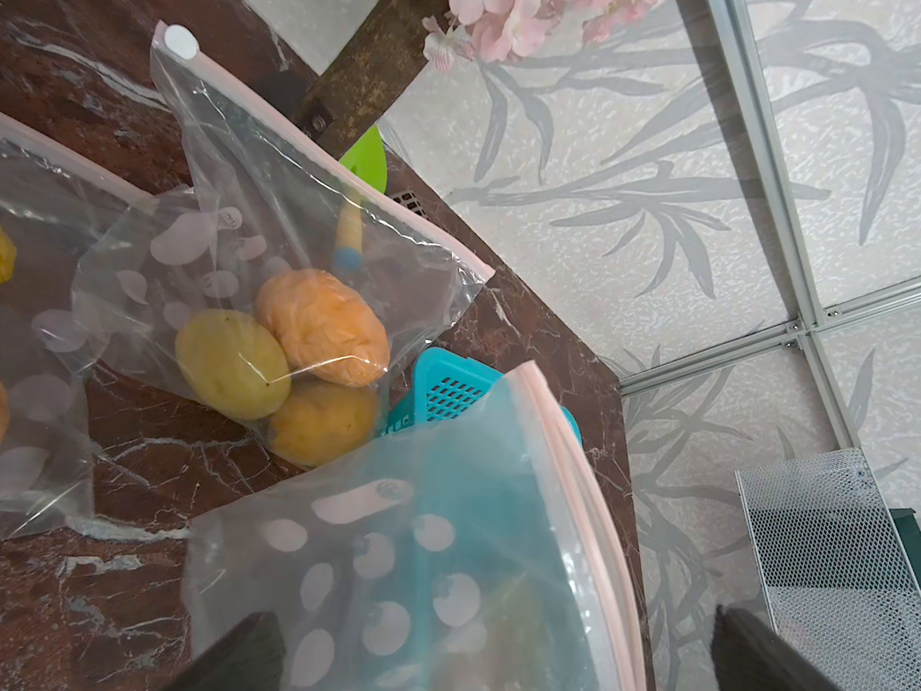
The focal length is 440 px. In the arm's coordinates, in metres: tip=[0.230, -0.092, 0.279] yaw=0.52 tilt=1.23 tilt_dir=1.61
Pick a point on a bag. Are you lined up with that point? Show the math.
Bag: at (361, 255)
Where the gripper would land if lowered straight down: (96, 647)
Error right in the picture: about 0.049 m
Error up in the picture: about 0.243 m
Picture right, in the arm's axes = (cos(yaw), sin(yaw)) = (cos(0.52), sin(0.52)) = (0.868, 0.497)
Picture up, in the arm's axes = (-sin(yaw), cos(yaw)) = (-0.497, 0.868)
Move = error right * picture right + error up * picture up = 0.049 * (0.868, 0.497) + 0.243 * (-0.497, 0.868) = (-0.078, 0.235) m
Goal = tip + move = (0.230, -0.092) + (-0.078, 0.235) = (0.152, 0.143) m
Length of the move = sqrt((-0.078)^2 + 0.235^2) = 0.248 m
Lined up (within 0.02 m)? 0.248 >= 0.02, so no
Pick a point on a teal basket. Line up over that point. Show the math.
Teal basket: at (453, 379)
Where the gripper would land if lowered straight down: (96, 647)
Error right in the picture: about 0.162 m
Error up in the picture: about 0.194 m
Picture right, in the arm's axes = (cos(yaw), sin(yaw)) = (cos(0.52), sin(0.52)) = (0.868, 0.497)
Picture up, in the arm's axes = (-sin(yaw), cos(yaw)) = (-0.497, 0.868)
Move = error right * picture right + error up * picture up = 0.162 * (0.868, 0.497) + 0.194 * (-0.497, 0.868) = (0.044, 0.249) m
Goal = tip + move = (0.230, -0.092) + (0.044, 0.249) = (0.274, 0.157) m
Length of the move = sqrt(0.044^2 + 0.249^2) = 0.253 m
Lined up before moving (within 0.02 m)? 0.253 >= 0.02, so no
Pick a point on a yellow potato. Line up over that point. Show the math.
Yellow potato: at (229, 355)
Where the gripper would land if lowered straight down: (96, 647)
Error right in the picture: about -0.007 m, ignoring height (the point only appears right of the landing spot because of the viewpoint)
Error up in the picture: about 0.140 m
Picture right, in the arm's axes = (cos(yaw), sin(yaw)) = (cos(0.52), sin(0.52)) = (0.868, 0.497)
Picture up, in the arm's axes = (-sin(yaw), cos(yaw)) = (-0.497, 0.868)
Move = error right * picture right + error up * picture up = -0.007 * (0.868, 0.497) + 0.140 * (-0.497, 0.868) = (-0.076, 0.118) m
Goal = tip + move = (0.230, -0.092) + (-0.076, 0.118) = (0.154, 0.026) m
Length of the move = sqrt((-0.076)^2 + 0.118^2) = 0.140 m
Lined up before moving (within 0.02 m)? 0.140 >= 0.02, so no
